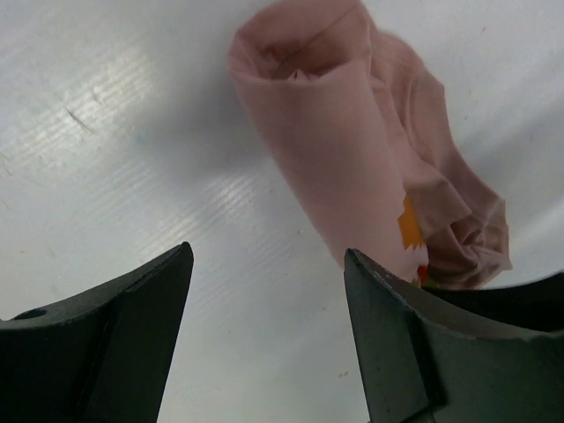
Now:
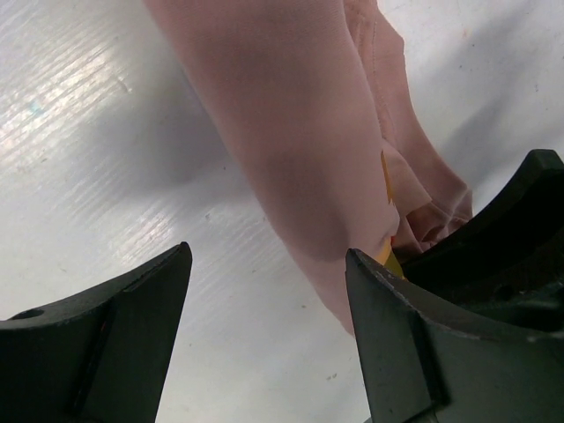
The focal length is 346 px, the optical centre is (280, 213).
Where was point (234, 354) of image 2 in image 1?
[264, 344]
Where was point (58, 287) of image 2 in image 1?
hidden
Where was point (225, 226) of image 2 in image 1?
[268, 234]
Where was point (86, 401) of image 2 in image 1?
on the gripper
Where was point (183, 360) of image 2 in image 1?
[222, 345]
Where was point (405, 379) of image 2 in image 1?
on the gripper
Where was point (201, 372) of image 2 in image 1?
[235, 356]
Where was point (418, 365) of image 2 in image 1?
on the gripper
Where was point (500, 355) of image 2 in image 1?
on the gripper
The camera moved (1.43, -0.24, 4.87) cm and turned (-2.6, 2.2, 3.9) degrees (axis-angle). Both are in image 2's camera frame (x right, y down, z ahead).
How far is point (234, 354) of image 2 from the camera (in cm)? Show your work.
In image 1: (264, 344)
Lens distortion: small
Corrected for the turn = (264, 344) rotated by (2.6, -2.2, -3.9) degrees = (259, 328)
Shift in y = 328 - 354 = -26 px
Pixels from centre = 328 - 213 = 115 px
Depth = (focal length · move down - pixels from centre · move ahead) / shift = (346 · (-0.24) - 115 · 4.87) / (-26) = (-83.04 - 560.05) / (-26) = -643.09 / (-26) = 24.7 cm
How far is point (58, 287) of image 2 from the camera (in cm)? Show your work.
In image 1: hidden, so can't triangulate
Estimated depth ≈ 18.2 cm
